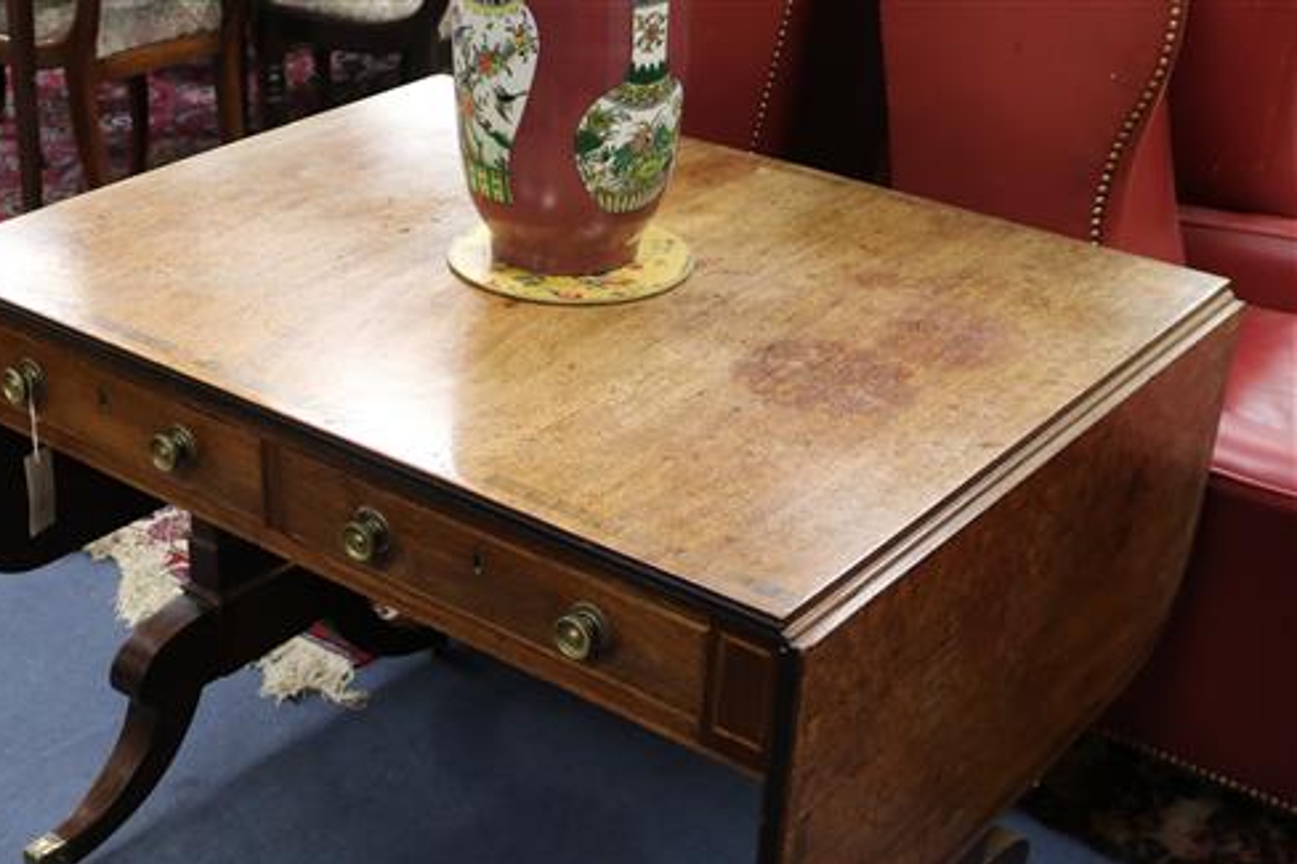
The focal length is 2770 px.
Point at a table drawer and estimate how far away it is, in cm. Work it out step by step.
Pixel: (498, 588)
Edges: (269, 482), (700, 684)
Span in pixels = √((700 - 269)² + (684 - 482)²) = 476 px
Actual span ≈ 31.6 cm
Depth = focal length × actual span / span in pixels = 2770 × 31.6 / 476 = 183.9 cm
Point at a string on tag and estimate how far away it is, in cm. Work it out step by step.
Pixel: (38, 477)
Edges: (30, 386), (43, 530)
Span in pixels = √((43 - 30)² + (530 - 386)²) = 145 px
Actual span ≈ 11.5 cm
Depth = focal length × actual span / span in pixels = 2770 × 11.5 / 145 = 219.7 cm
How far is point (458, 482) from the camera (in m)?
1.81
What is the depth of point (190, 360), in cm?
194.1
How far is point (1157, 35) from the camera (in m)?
2.23
